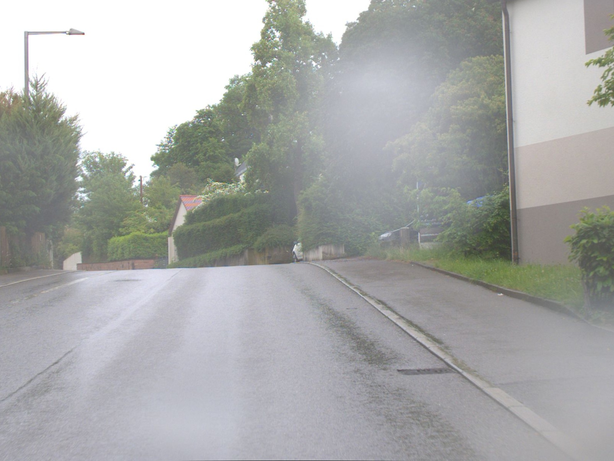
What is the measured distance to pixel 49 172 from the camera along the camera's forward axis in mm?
39884

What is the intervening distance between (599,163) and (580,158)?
59cm

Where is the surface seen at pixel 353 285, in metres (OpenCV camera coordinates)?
(0.93, 1.09, 26.37)

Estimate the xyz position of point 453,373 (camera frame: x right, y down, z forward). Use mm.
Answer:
(1393, 1351, 12526)

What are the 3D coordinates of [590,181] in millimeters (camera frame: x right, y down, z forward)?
(5470, -949, 25480)

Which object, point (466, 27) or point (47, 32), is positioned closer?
point (466, 27)

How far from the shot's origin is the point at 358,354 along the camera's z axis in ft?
45.8

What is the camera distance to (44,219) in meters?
42.1

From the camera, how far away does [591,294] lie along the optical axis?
682 inches

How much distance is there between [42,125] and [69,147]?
1065 mm

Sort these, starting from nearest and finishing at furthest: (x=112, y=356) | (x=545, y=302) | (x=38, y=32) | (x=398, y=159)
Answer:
(x=112, y=356)
(x=545, y=302)
(x=398, y=159)
(x=38, y=32)

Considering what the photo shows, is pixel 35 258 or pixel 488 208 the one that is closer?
pixel 488 208

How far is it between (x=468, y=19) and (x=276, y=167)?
35253mm

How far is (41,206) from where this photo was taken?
3950 centimetres

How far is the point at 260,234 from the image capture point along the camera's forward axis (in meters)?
75.5

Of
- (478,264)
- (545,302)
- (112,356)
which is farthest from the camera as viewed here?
(478,264)

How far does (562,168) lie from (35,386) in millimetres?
16655

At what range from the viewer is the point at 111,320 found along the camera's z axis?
62.9ft

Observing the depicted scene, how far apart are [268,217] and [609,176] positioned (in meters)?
50.2

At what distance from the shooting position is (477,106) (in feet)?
112

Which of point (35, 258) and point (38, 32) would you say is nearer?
point (35, 258)

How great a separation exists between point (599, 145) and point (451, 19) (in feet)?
50.9

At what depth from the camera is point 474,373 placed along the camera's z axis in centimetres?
1199
